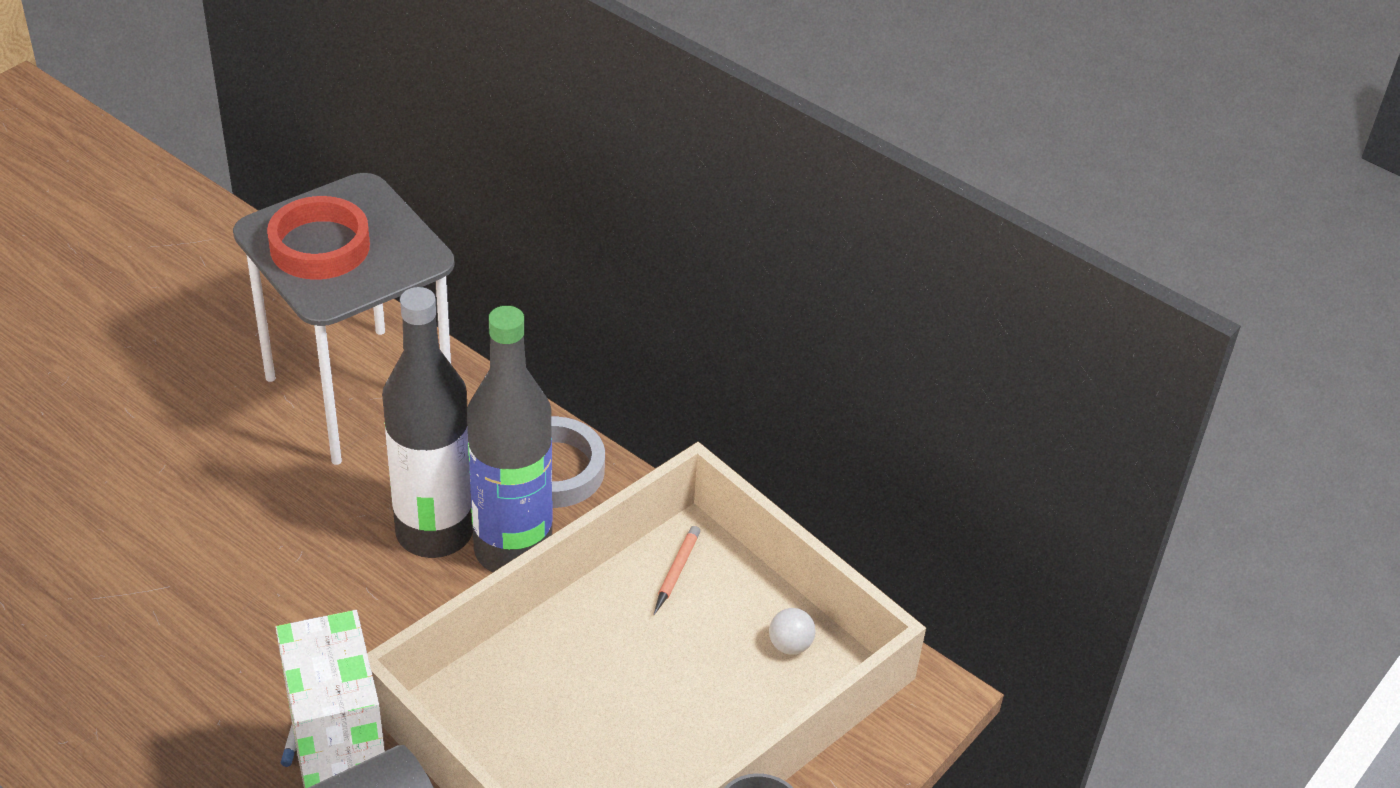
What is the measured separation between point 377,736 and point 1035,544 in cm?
82.1

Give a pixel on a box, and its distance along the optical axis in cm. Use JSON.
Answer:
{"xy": [330, 695], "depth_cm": 152.2}

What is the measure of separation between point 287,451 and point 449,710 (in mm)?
365

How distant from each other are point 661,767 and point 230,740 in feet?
1.243

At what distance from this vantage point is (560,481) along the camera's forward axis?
74.79 inches

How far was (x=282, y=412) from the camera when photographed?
6.498ft

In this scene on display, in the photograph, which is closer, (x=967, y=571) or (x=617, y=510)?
(x=617, y=510)

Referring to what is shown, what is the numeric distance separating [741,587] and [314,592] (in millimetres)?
403

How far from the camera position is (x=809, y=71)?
3724 mm

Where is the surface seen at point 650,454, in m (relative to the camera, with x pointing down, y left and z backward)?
(0.077, 0.063, -2.474)

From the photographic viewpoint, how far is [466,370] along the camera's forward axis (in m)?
2.037

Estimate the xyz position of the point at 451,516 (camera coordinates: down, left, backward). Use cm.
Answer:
(11.5, 23.4, -182.2)

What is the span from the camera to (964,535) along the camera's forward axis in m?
2.147

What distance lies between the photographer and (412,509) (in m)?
1.809

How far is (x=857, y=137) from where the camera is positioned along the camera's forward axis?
1928 mm

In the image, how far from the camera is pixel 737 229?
2119mm

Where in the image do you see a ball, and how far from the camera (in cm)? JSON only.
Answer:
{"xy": [792, 631], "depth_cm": 176.1}

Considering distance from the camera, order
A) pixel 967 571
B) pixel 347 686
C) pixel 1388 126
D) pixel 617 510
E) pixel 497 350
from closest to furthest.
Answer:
pixel 347 686
pixel 497 350
pixel 617 510
pixel 967 571
pixel 1388 126

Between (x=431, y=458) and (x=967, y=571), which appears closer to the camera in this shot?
(x=431, y=458)
